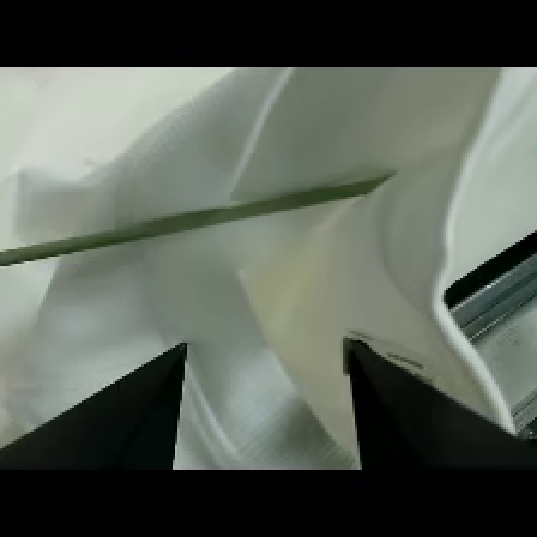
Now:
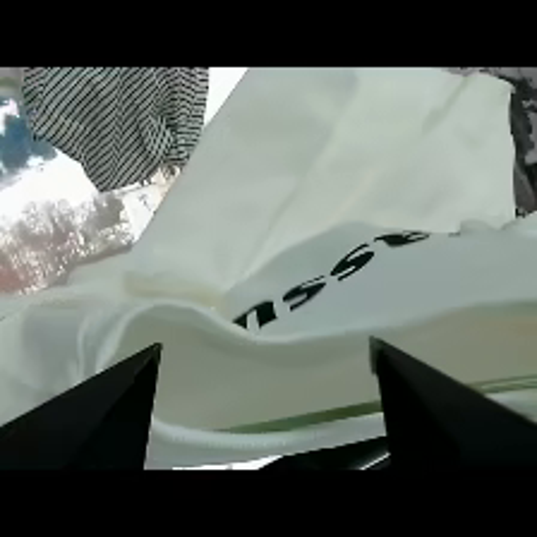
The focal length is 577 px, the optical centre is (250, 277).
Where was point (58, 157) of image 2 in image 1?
out of view
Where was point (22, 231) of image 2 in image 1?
out of view
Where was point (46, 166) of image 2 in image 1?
out of view
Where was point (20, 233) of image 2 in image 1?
out of view
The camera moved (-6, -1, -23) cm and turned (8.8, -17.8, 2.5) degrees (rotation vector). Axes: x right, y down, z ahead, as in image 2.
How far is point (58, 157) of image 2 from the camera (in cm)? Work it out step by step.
In image 1: out of view, so can't triangulate
Depth: about 50.8 cm
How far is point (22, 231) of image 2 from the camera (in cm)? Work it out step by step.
In image 1: out of view, so can't triangulate
Depth: about 50.0 cm
